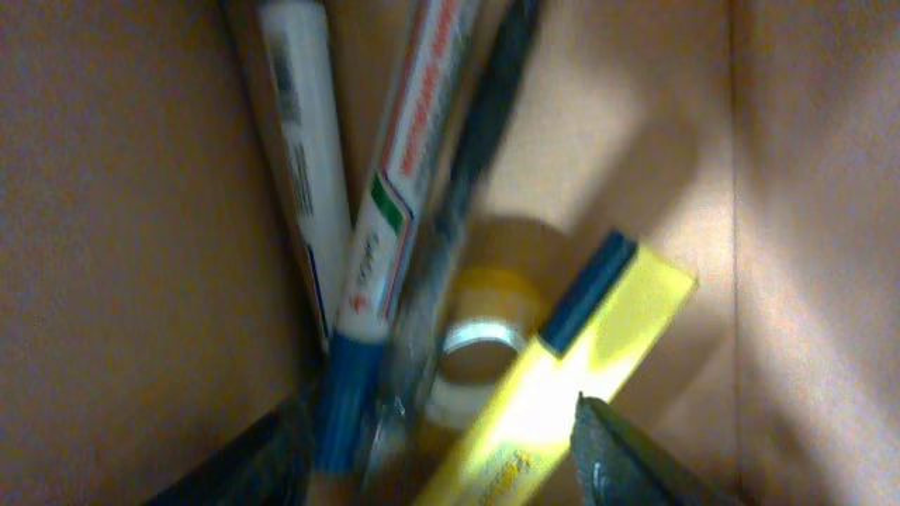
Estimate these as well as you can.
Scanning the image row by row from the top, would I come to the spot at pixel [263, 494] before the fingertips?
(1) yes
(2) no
2
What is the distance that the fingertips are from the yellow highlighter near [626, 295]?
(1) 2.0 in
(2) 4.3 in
1
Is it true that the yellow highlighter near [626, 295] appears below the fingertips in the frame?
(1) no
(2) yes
1
